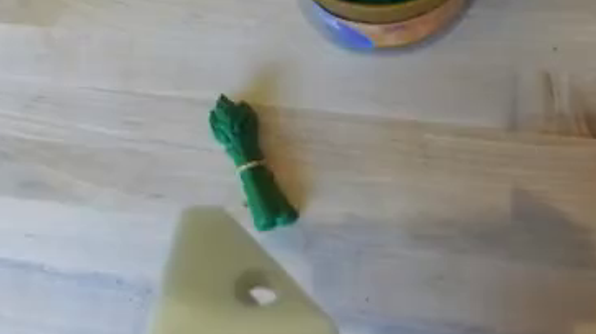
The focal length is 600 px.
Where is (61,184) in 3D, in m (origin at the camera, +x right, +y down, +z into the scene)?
(-0.183, 0.013, 0.476)

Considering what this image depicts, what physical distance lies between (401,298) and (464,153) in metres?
0.114

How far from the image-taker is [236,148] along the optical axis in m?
0.440

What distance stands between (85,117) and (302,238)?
20.3 centimetres

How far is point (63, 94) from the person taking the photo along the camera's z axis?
0.497 metres

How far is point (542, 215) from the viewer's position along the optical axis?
1.333 ft

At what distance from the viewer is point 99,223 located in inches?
18.25

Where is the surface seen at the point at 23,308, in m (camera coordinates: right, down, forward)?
(-0.202, 0.105, 0.458)

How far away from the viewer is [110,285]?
1.477ft

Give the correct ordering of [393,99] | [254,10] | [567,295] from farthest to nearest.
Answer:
[254,10], [393,99], [567,295]

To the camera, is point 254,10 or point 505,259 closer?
point 505,259

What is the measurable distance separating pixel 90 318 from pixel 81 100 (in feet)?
0.564

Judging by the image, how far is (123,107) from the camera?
0.484m

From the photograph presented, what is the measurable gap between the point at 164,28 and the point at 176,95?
0.202 feet

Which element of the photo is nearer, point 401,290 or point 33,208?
point 401,290

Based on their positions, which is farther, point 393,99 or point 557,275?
point 393,99

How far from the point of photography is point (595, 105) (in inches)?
16.47

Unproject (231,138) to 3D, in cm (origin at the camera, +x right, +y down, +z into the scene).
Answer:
(-4.8, -2.1, 44.1)

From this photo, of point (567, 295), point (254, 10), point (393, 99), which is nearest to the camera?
point (567, 295)

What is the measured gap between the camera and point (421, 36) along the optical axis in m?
0.431

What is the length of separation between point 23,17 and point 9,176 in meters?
0.140

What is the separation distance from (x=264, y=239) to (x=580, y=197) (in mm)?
225

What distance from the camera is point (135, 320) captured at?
44.1cm
